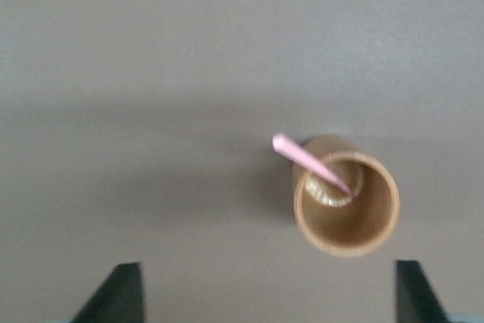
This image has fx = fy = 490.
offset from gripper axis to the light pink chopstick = 0.002 meters to the right / 0.010 meters up
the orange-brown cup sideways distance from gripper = 0.052 meters to the right
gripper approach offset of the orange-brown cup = 0.265 meters
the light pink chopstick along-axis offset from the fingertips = 0.159 meters
